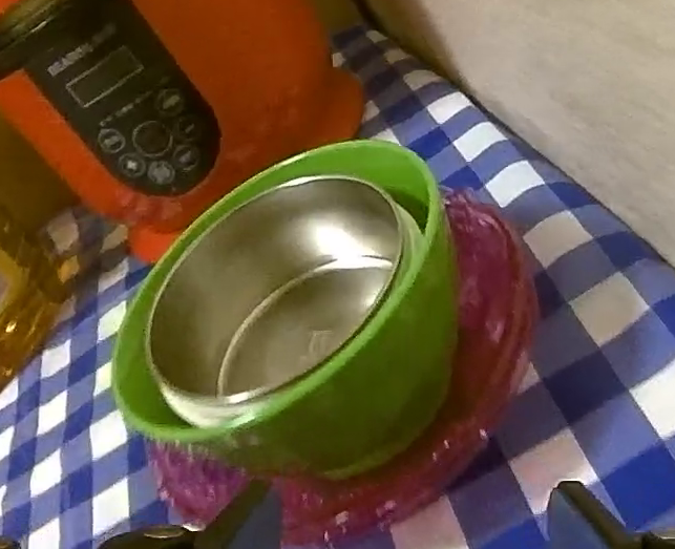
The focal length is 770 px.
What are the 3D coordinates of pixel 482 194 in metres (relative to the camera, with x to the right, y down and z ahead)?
(0.076, -0.043, 0.411)

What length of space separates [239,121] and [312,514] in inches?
10.07

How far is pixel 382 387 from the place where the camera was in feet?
0.83

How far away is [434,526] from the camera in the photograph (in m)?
0.29

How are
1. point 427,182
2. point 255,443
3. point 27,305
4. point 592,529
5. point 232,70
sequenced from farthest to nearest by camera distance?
1. point 27,305
2. point 232,70
3. point 427,182
4. point 255,443
5. point 592,529

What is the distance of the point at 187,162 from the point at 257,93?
0.188 feet

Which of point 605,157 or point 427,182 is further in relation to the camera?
point 605,157

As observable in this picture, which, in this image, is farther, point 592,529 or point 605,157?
point 605,157

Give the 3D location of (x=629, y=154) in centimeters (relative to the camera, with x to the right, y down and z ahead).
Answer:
(11.6, -4.9, 29.8)

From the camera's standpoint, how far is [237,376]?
0.30 metres

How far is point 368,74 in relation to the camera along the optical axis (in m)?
0.58

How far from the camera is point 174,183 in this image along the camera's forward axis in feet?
1.51

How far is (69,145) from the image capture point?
451mm

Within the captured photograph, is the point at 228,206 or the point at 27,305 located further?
the point at 27,305

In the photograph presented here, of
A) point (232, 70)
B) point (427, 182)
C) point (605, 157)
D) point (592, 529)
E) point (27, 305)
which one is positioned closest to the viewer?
point (592, 529)

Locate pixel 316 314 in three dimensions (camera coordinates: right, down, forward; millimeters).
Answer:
(-8, 16, 311)

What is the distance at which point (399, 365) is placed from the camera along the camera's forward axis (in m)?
0.26

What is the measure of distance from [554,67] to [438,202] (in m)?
0.10

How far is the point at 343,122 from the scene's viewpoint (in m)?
0.52

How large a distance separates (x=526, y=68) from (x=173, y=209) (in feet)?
0.77

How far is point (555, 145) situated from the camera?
38.6cm

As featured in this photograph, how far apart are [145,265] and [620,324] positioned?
14.17 inches

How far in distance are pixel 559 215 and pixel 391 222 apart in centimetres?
11.3
